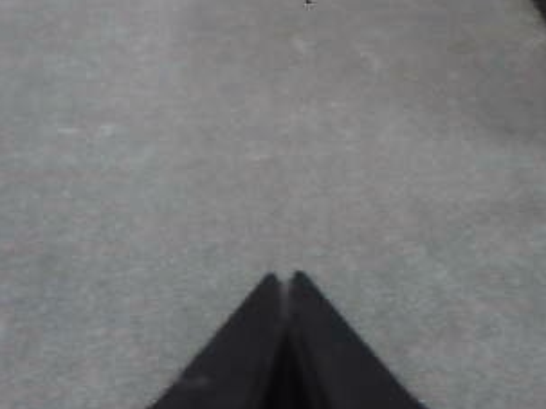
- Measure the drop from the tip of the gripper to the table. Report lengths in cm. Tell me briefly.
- The fingertips are 12.0 cm off the table.
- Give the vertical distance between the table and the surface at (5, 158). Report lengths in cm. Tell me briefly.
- The surface at (5, 158) is 0.0 cm above the table.
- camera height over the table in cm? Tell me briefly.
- The camera is 21.2 cm above the table.
